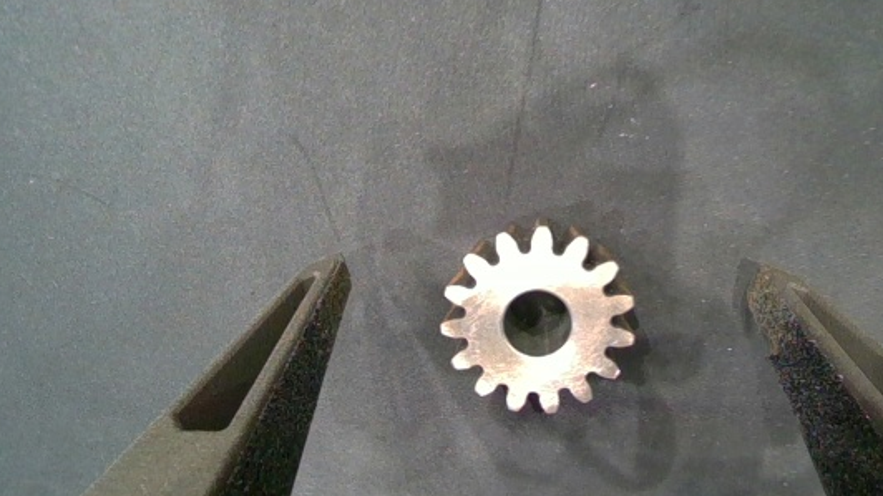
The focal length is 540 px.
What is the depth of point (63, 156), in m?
0.139
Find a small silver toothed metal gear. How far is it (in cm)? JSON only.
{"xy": [565, 277], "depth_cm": 11.4}
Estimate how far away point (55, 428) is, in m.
0.158
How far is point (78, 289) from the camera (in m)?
0.147
